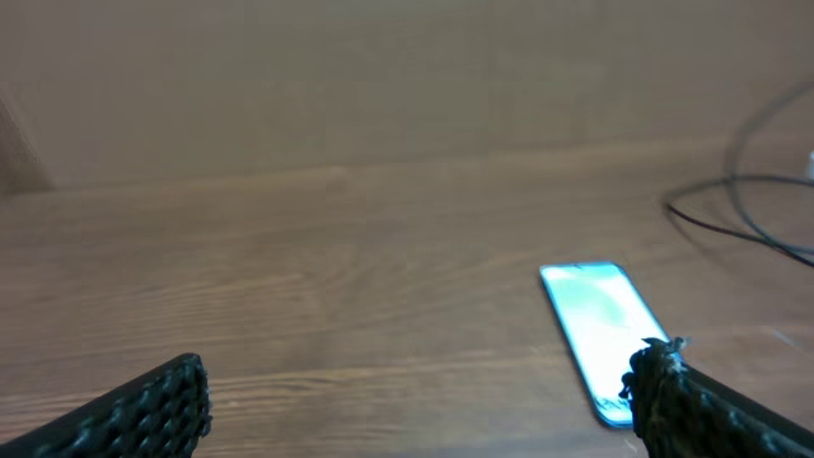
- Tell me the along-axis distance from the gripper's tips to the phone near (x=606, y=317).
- Around 7.9 inches forward.
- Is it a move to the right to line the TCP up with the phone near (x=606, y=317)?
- yes
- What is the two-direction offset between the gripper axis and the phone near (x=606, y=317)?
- Go 6.4 inches right and 5.5 inches down.
